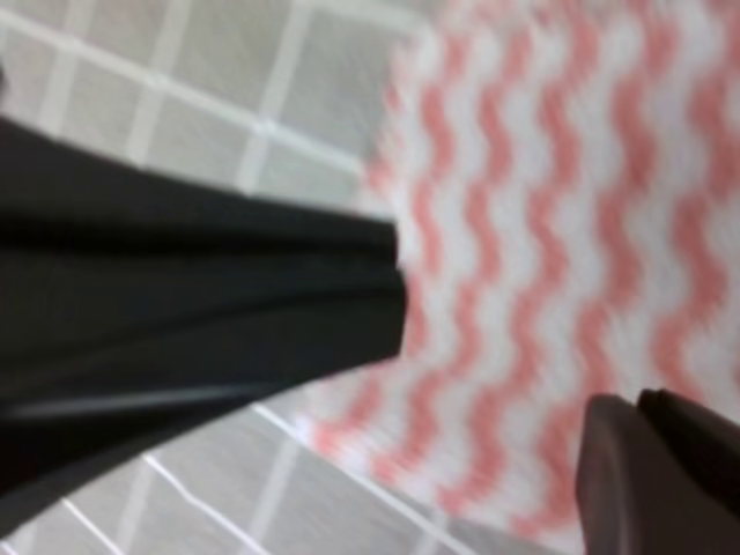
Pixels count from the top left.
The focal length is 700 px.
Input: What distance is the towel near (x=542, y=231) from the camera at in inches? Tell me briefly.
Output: Roughly 6.1 inches from the viewpoint.
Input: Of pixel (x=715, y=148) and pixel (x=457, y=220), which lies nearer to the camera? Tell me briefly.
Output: Closer: pixel (x=715, y=148)
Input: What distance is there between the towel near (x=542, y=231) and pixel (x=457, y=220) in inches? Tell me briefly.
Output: I'd say 0.8 inches.
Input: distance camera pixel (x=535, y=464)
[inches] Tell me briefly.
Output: Its depth is about 6.3 inches.
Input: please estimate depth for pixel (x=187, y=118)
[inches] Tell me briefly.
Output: Depth: 8.5 inches.
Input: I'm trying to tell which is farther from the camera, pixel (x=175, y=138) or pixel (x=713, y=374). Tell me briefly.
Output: I'd go with pixel (x=175, y=138).
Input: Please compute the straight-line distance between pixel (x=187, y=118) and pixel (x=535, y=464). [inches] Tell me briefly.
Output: About 5.6 inches, straight-line.
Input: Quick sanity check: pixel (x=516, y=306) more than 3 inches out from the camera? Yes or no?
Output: Yes
